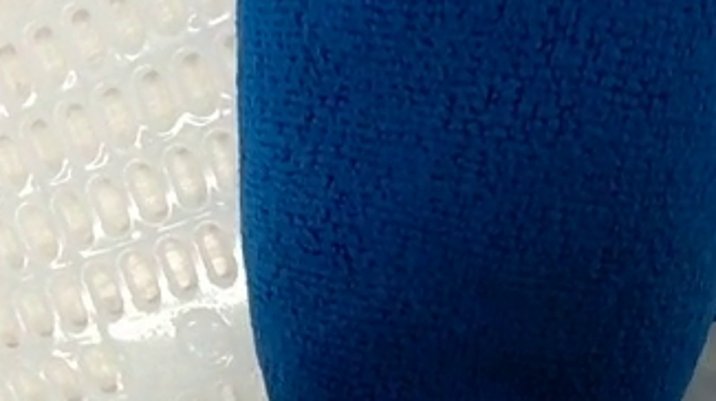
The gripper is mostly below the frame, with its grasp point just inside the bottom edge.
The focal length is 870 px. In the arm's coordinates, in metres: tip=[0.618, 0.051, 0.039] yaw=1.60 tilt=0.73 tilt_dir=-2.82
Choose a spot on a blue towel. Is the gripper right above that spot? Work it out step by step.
Blue towel: at (547, 87)
Where the gripper would land: (495, 360)
Offset right in the picture ≈ 0.024 m
Offset up in the picture ≈ 0.047 m
Picture right, in the arm's axes = (cos(yaw), sin(yaw)) = (cos(1.60), sin(1.60)) = (-0.029, 1.000)
Picture up, in the arm's axes = (-sin(yaw), cos(yaw)) = (-1.000, -0.029)
Move = offset right · picture right + offset up · picture up = 0.024 · (-0.029, 1.000) + 0.047 · (-1.000, -0.029) = (-0.048, 0.023) m
New position = tip + move = (0.618, 0.051) + (-0.048, 0.023) = (0.570, 0.074) m
Length of the move = √((-0.048)² + 0.023²) = 0.053 m
Lined up (within 0.02 m)? 0.053 ≥ 0.02, so no
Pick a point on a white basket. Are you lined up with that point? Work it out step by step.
White basket: at (5, 344)
Where the gripper would land: (495, 360)
Offset right in the picture ≈ -0.112 m
Offset up in the picture ≈ -0.005 m
Picture right, in the arm's axes = (cos(yaw), sin(yaw)) = (cos(1.60), sin(1.60)) = (-0.029, 1.000)
Picture up, in the arm's axes = (-sin(yaw), cos(yaw)) = (-1.000, -0.029)
Move = offset right · picture right + offset up · picture up = -0.112 · (-0.029, 1.000) + (-0.005) · (-1.000, -0.029) = (0.008, -0.112) m
New position = tip + move = (0.618, 0.051) + (0.008, -0.112) = (0.626, -0.061) m
Length of the move = √(0.008² + (-0.112)²) = 0.112 m
Lined up (within 0.02 m)? 0.112 ≥ 0.02, so no
